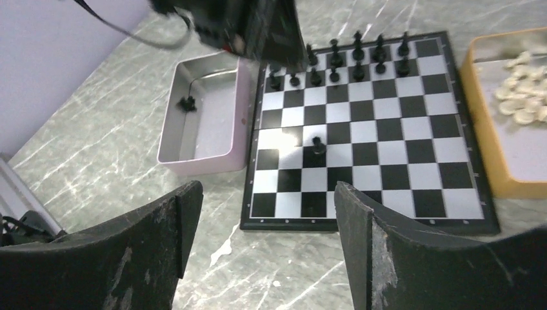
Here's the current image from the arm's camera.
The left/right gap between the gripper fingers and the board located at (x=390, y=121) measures 14.8 cm right.
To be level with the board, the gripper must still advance 18.1 cm.
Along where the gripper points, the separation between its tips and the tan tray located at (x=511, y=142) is 13.7 cm.
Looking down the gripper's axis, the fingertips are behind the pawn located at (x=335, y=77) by 26.3 cm.
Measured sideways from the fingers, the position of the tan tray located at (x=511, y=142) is 27.6 cm right.
